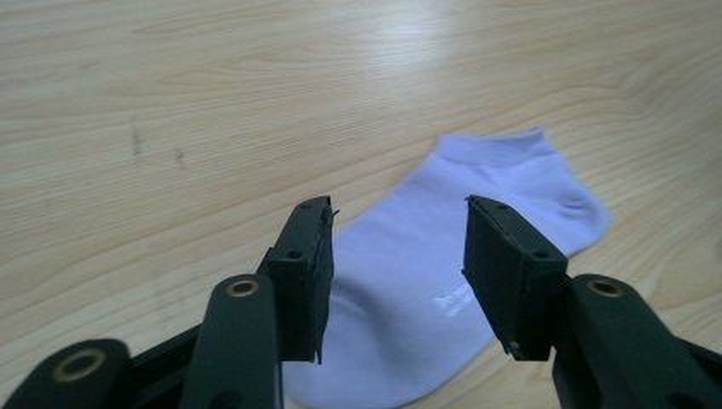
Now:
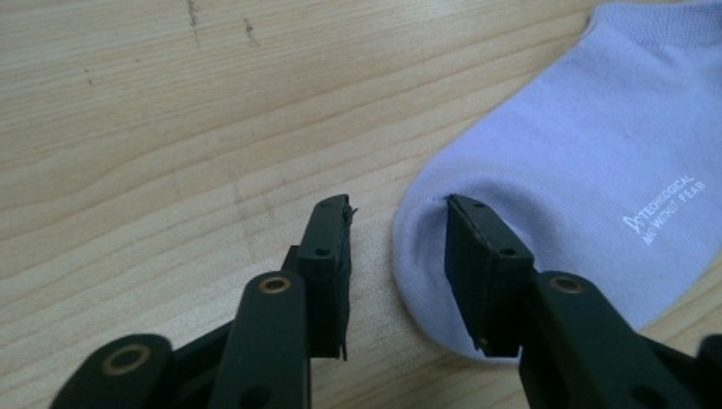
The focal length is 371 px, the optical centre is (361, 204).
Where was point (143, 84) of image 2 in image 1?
[92, 202]
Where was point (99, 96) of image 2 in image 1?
[55, 212]
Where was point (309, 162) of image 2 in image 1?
[215, 261]
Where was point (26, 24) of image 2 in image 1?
[2, 156]
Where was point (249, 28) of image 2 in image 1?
[180, 156]
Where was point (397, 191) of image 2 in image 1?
hidden
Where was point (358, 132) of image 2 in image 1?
[255, 236]
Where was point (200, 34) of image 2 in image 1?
[140, 162]
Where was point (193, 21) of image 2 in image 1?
[136, 151]
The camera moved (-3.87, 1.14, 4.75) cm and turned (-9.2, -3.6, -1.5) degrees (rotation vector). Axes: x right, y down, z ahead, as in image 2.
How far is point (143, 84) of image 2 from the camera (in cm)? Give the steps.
Match in image 1: (92, 202)
Lens distortion: small
Corrected for the turn = (92, 202) rotated by (9.2, 3.6, 1.5) degrees = (123, 137)
Parallax in y = 137 − 84 = 53 px
Pixels from centre = 137 − 204 = -67 px
Depth = (focal length × move down − pixels from centre × move ahead) / parallax = (371 × 1.14 − (-67) × 4.75) / 53 = (422.94 − (-318.25)) / 53 = 741.19 / 53 = 14.0 cm
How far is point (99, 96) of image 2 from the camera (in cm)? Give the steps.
Match in image 1: (55, 212)
Lens distortion: small
Corrected for the turn = (55, 212) rotated by (9.2, 3.6, 1.5) degrees = (90, 146)
Parallax in y = 146 − 96 = 50 px
Pixels from centre = 146 − 204 = -58 px
Depth = (focal length × move down − pixels from centre × move ahead) / parallax = (371 × 1.14 − (-58) × 4.75) / 50 = (422.94 − (-275.5)) / 50 = 698.44 / 50 = 14.0 cm
